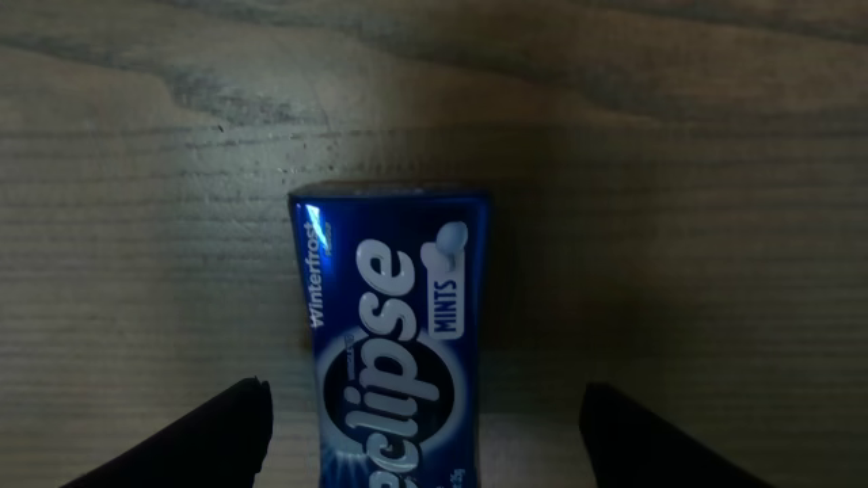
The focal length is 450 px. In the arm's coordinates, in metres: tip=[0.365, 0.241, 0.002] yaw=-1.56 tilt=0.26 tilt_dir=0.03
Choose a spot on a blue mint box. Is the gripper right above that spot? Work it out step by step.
Blue mint box: at (393, 366)
Where the gripper would land: (432, 384)
Error right in the picture ≈ -0.007 m
Error up in the picture ≈ 0.010 m
Picture right, in the arm's axes = (cos(yaw), sin(yaw)) = (cos(-1.56), sin(-1.56)) = (0.011, -1.000)
Picture up, in the arm's axes = (-sin(yaw), cos(yaw)) = (1.000, 0.011)
Move = error right × picture right + error up × picture up = -0.007 × (0.011, -1.000) + 0.010 × (1.000, 0.011) = (0.010, 0.007) m
New position = tip + move = (0.365, 0.241) + (0.010, 0.007) = (0.375, 0.248) m
Length of the move = √(0.010² + 0.007²) = 0.012 m
Lined up (within 0.02 m)? 0.012 < 0.02, so yes
